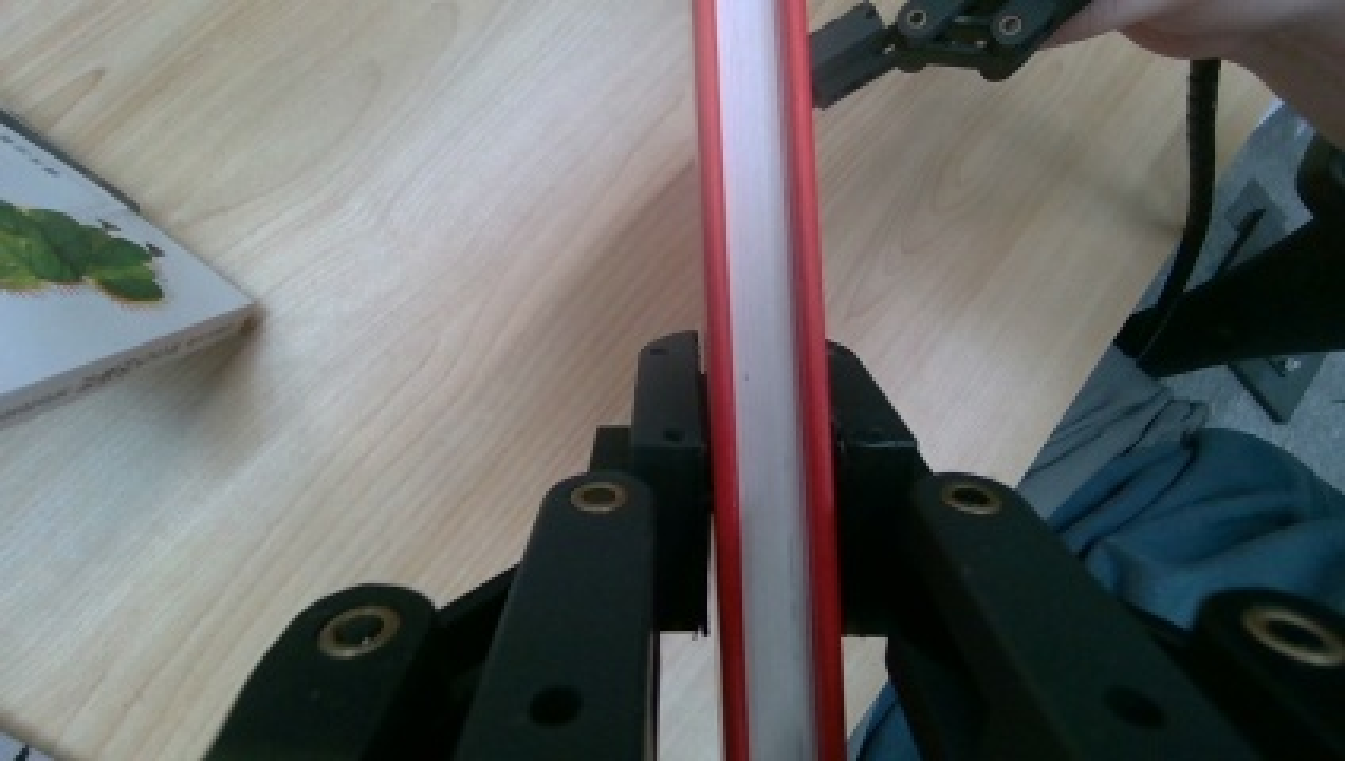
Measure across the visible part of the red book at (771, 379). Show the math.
Real size ≈ 1.3 cm
Endpoints: (710, 383), (827, 377)
Size in the image = √((827 − 710)² + (383 − 377)²) = 117 px
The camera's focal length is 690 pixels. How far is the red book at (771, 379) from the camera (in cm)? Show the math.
Distance = focal length × real size ÷ size in the image = 690 × 1.3 ÷ 117 = 7.7 cm
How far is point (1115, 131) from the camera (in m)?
0.388
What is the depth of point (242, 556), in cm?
25.3
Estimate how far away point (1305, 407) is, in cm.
132.5
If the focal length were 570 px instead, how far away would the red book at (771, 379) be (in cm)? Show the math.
Distance = focal length × real size ÷ size in the image = 570 × 1.3 ÷ 117 = 6.3 cm
